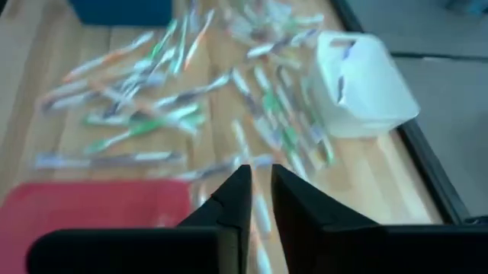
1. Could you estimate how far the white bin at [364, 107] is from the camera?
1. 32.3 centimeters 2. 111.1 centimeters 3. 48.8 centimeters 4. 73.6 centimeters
3
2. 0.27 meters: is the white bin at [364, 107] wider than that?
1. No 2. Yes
1
